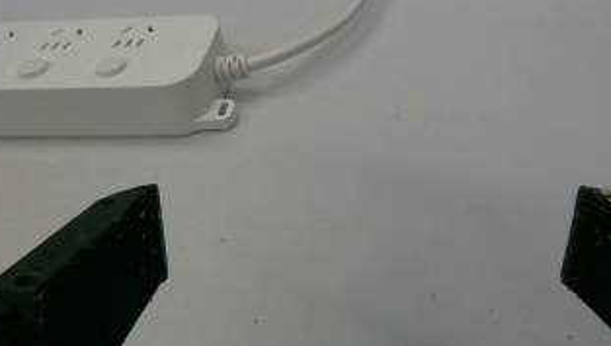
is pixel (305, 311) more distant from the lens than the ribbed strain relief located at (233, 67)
no
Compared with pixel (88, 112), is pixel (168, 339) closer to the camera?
yes
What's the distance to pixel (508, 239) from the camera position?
Its depth is about 15.3 cm.
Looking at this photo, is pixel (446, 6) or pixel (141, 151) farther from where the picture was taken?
I'd go with pixel (446, 6).
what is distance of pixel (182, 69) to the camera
The depth is 19.8 cm.
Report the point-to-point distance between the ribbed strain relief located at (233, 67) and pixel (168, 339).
Close to 12.9 cm.
